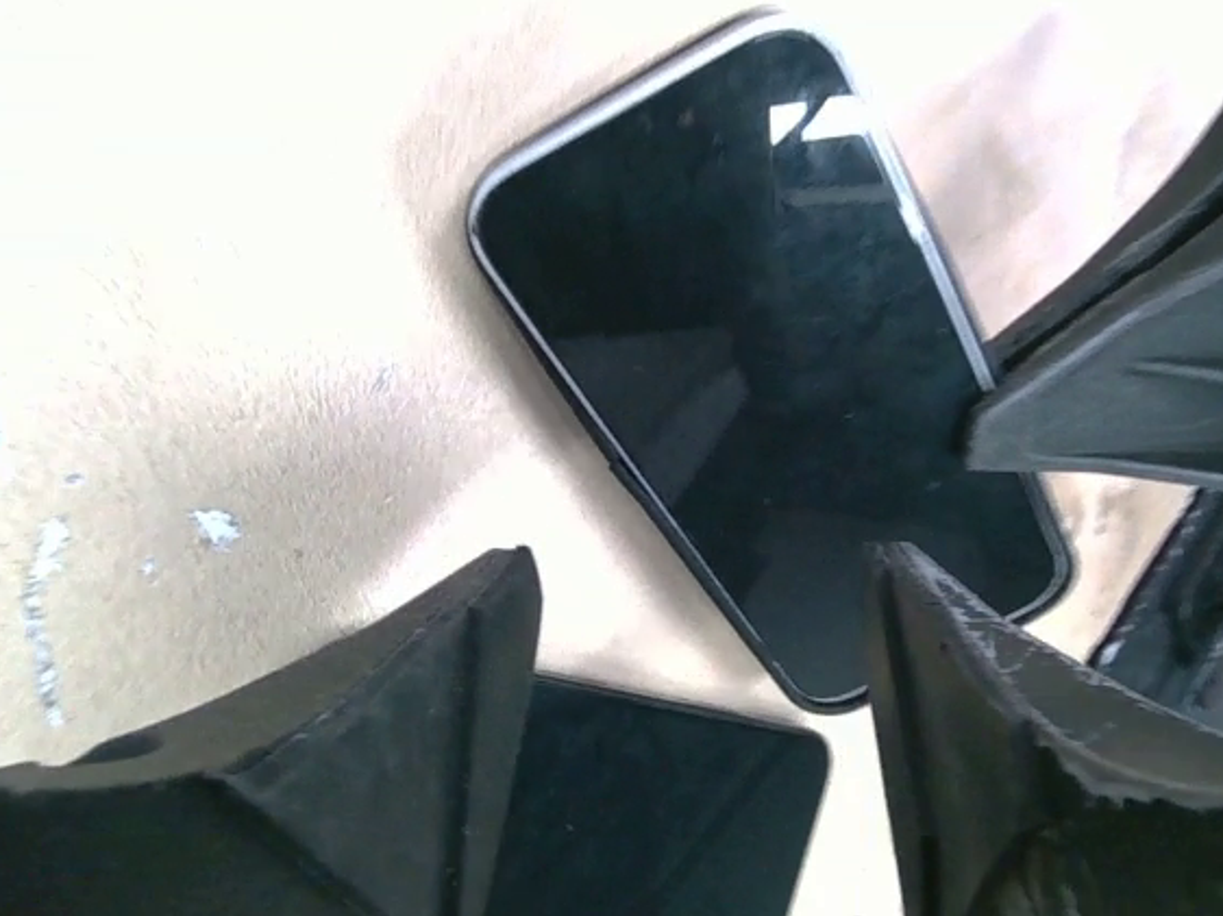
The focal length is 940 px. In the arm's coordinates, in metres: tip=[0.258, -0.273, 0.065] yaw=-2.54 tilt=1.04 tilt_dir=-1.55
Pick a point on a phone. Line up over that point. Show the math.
Phone: pixel (708, 255)
Spot straight below the gripper: (529, 525)
Offset right in the picture ~ 0.016 m
Offset up in the picture ~ 0.052 m
Picture right, in the arm's axes = (cos(yaw), sin(yaw)) = (cos(-2.54), sin(-2.54)) = (-0.824, -0.566)
Picture up, in the arm's axes = (-sin(yaw), cos(yaw)) = (0.566, -0.824)
Move = offset right * picture right + offset up * picture up = 0.016 * (-0.824, -0.566) + 0.052 * (0.566, -0.824) = (0.016, -0.052) m
Target = tip + move = (0.258, -0.273) + (0.016, -0.052) = (0.274, -0.325) m
Length of the move = sqrt(0.016**2 + (-0.052)**2) = 0.054 m
Lined up already (within 0.02 m)? 0.054 >= 0.02, so no
